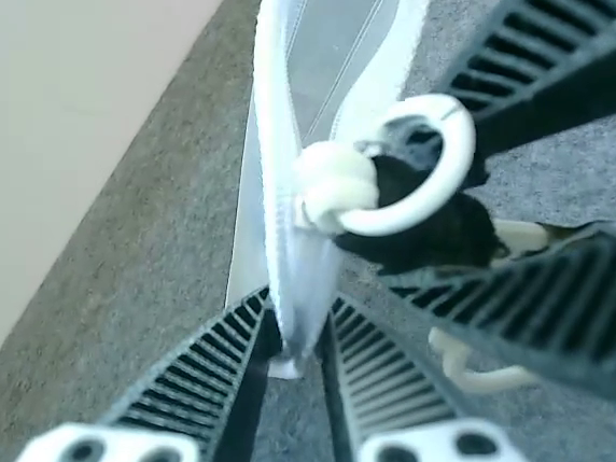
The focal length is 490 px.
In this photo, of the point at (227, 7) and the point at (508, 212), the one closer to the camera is the point at (508, 212).
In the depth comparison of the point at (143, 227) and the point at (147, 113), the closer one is the point at (143, 227).
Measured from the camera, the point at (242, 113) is 40.7 cm away.
